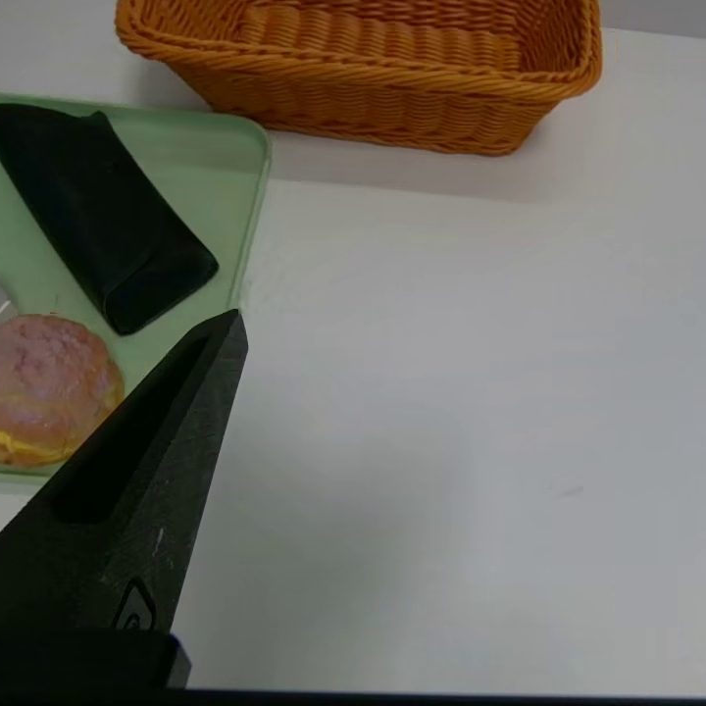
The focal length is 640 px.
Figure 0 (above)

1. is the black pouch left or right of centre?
left
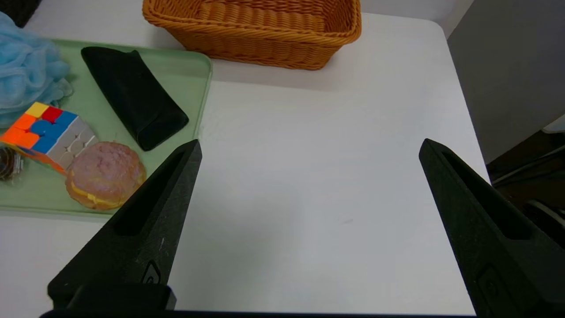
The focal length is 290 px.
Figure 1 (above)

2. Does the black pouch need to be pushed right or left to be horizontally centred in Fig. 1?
right
